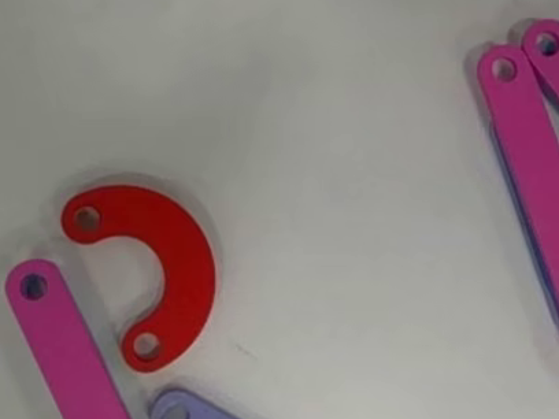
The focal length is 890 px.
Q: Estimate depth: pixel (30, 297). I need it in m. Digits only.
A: 0.312
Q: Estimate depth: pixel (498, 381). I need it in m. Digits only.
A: 0.334
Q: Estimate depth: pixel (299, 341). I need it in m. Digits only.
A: 0.327
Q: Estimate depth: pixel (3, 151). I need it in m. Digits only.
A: 0.319
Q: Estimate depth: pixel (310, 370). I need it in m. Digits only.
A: 0.327
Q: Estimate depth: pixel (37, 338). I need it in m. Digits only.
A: 0.306
